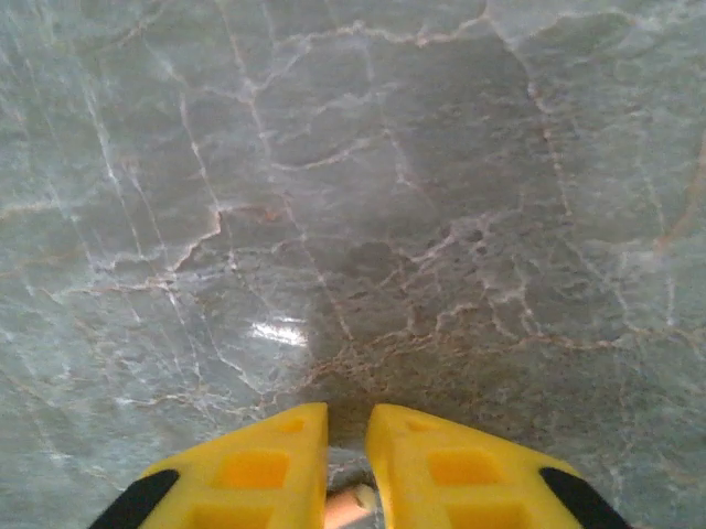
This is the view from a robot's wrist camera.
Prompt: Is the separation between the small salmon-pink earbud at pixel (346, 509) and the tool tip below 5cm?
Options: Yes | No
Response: Yes

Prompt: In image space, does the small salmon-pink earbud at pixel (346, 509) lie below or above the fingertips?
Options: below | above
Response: below

